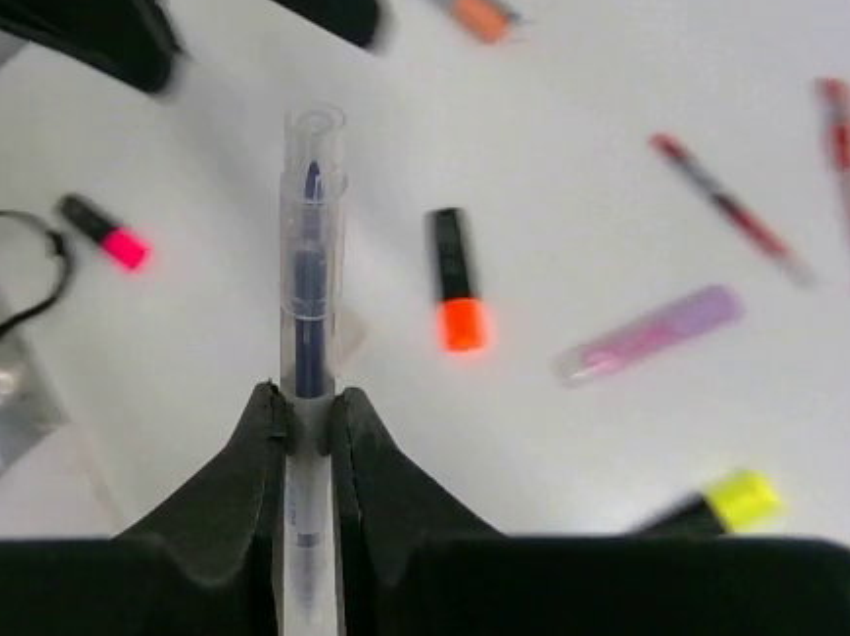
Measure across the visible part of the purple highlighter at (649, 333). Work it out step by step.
Real size ≈ 12.0 cm
Edge pixels: (559, 373), (735, 296)
Size in the image = √((735 − 559)² + (373 − 296)²) = 192 px
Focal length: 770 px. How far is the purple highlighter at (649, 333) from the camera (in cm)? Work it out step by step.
Distance = focal length × real size / size in the image = 770 × 12.0 / 192 = 48.1 cm
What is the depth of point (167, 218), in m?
0.64
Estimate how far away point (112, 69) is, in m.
0.18
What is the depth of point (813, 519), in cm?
44.0
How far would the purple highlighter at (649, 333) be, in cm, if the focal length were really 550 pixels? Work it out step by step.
Distance = focal length × real size / size in the image = 550 × 12.0 / 192 = 34.4 cm
